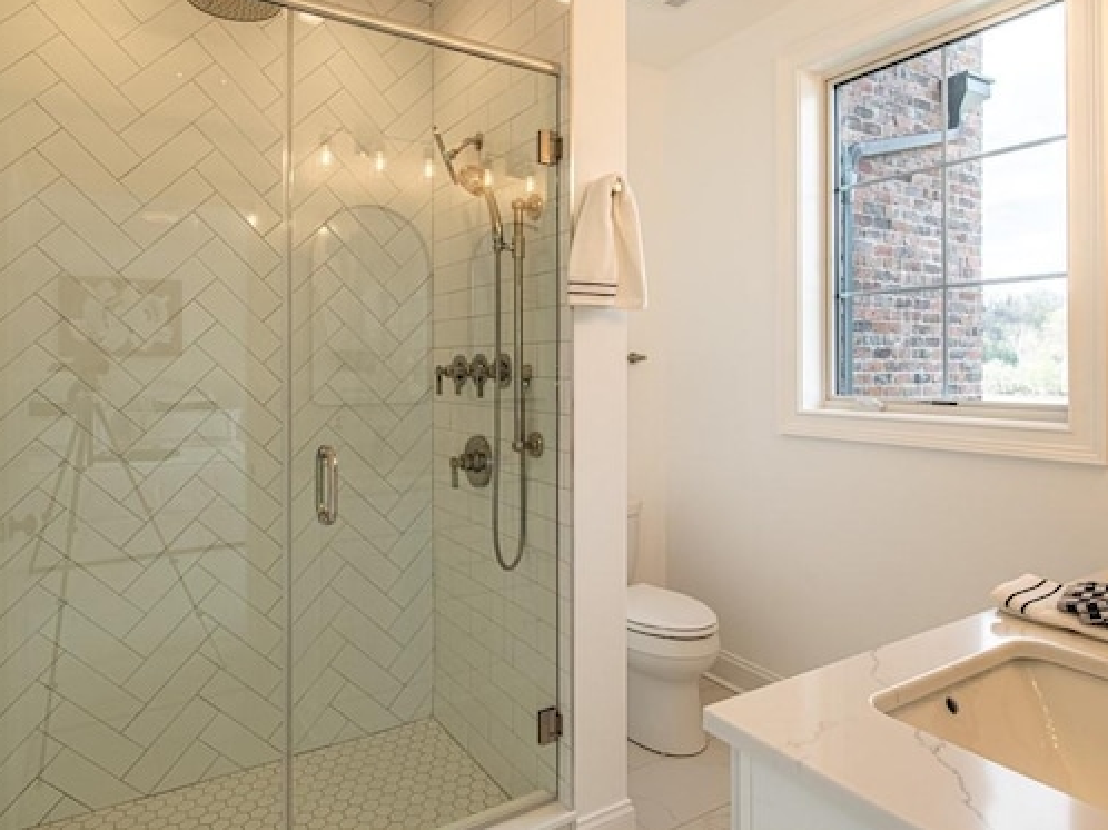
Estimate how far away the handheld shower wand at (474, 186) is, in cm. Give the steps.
Edges: (473, 134), (499, 250)
Real size ≈ 35.7 cm
Apparent size = √((499 - 473)² + (250 - 134)²) = 119 px
Focal length ≈ 710 px
Depth = focal length × real size / apparent size = 710 × 35.7 / 119 = 213.0 cm
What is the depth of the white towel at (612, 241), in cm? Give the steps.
Edges: (607, 175), (607, 307)
Real size ≈ 34.4 cm
Apparent size = 307 - 175 = 132 px
Depth = focal length × real size / apparent size = 710 × 34.4 / 132 = 185.0 cm
